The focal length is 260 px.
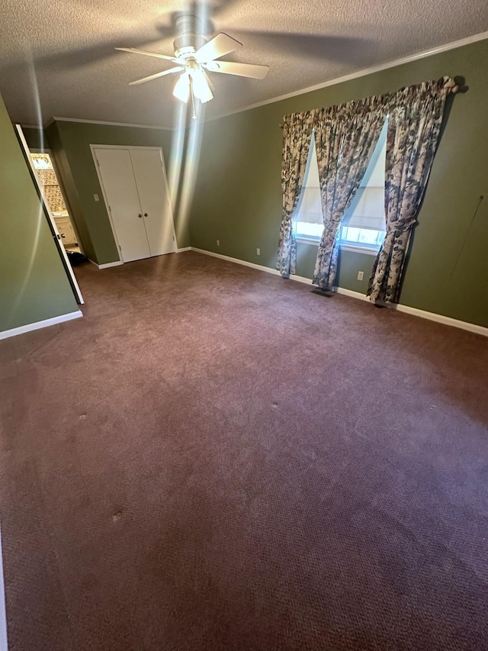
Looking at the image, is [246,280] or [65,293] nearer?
[65,293]

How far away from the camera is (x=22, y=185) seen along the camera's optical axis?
256cm

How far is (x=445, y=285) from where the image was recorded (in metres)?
2.72

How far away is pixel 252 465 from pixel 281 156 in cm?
387

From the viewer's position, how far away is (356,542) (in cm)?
119

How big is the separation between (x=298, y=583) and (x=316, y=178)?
384 cm

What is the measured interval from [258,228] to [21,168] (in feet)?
10.1

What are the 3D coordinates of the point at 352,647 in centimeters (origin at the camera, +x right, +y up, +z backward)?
(39, -115, -93)

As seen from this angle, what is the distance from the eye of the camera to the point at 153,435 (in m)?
1.72

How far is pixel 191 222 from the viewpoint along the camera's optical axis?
5.89 metres

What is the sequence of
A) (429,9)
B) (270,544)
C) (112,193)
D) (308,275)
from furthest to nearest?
(112,193) > (308,275) > (429,9) > (270,544)

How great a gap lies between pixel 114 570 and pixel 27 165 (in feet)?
11.3

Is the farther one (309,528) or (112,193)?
(112,193)

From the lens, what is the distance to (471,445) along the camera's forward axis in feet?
5.24

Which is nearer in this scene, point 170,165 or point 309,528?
point 309,528

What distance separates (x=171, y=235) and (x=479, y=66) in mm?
5144

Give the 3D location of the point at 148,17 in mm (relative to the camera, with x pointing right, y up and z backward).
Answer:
(-637, 2050, -1727)

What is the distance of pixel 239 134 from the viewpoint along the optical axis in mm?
4113

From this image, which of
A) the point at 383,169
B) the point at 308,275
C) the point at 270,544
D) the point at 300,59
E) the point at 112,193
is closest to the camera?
the point at 270,544

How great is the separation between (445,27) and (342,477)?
3212mm

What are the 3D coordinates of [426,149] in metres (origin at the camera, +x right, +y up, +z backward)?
(1.71, 1.65, -2.43)

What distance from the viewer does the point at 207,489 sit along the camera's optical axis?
1407 mm

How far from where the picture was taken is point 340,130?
289 cm
